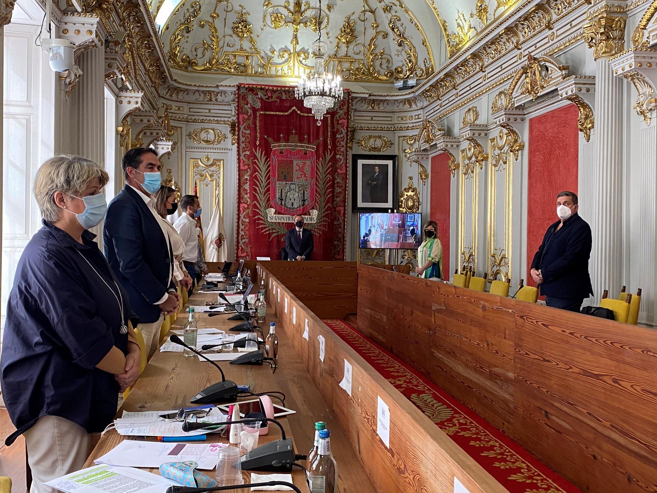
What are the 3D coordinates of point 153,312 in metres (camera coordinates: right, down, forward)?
(-0.96, 0.36, 3.17)

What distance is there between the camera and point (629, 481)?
7.24 feet

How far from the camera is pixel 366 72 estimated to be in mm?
11672

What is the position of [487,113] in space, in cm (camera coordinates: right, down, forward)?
(234, -196, 851)

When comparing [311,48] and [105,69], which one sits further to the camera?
[311,48]

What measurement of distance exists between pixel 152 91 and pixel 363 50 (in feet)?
14.2

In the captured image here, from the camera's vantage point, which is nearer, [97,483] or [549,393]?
[97,483]

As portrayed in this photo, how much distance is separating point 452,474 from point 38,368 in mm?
1349

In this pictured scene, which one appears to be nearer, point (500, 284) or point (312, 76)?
point (500, 284)

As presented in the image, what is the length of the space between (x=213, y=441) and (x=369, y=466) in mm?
459

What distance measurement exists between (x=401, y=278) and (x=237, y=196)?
665 centimetres

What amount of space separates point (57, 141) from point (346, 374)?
4094mm

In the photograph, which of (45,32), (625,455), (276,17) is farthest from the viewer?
(276,17)

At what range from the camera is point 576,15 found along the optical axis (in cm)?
624

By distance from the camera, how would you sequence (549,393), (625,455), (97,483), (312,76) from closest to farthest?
(97,483), (625,455), (549,393), (312,76)

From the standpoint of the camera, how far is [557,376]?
267cm

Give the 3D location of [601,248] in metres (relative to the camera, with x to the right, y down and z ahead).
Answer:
(2.69, 0.02, 5.67)

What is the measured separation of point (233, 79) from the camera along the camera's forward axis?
444 inches

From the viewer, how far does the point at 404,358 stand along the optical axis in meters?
5.01

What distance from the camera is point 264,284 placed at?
562 centimetres

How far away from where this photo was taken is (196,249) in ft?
22.1

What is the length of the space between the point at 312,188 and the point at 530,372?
344 inches

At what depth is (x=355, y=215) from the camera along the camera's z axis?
38.5 feet
